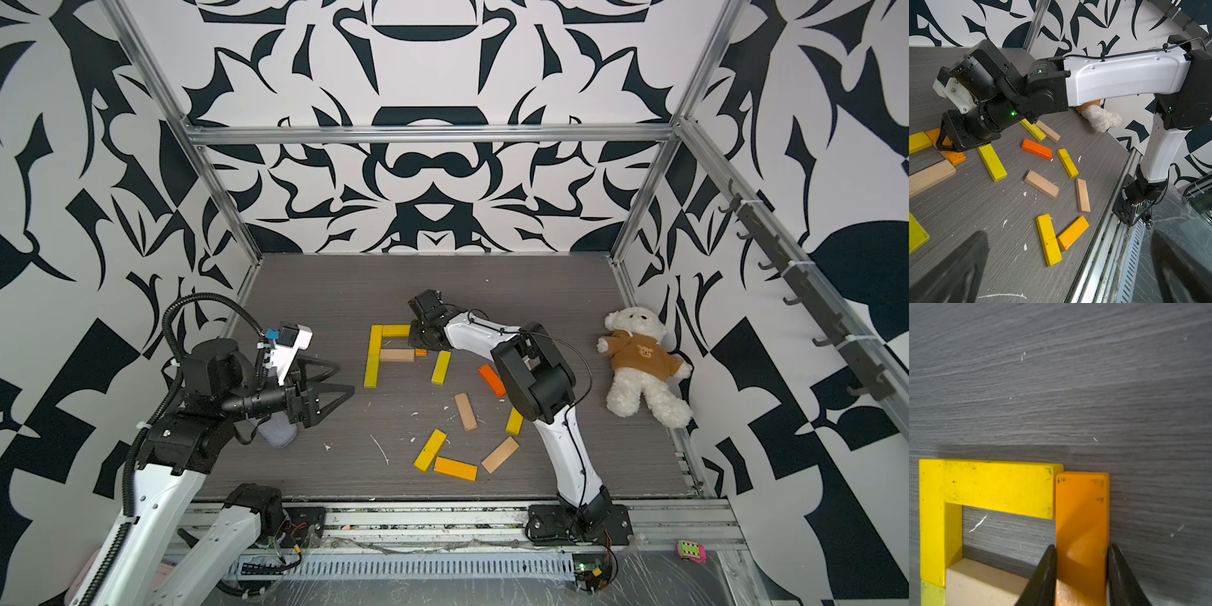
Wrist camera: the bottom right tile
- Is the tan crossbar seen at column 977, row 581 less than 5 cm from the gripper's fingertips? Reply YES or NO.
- NO
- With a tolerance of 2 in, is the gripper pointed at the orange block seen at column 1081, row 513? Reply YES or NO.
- YES
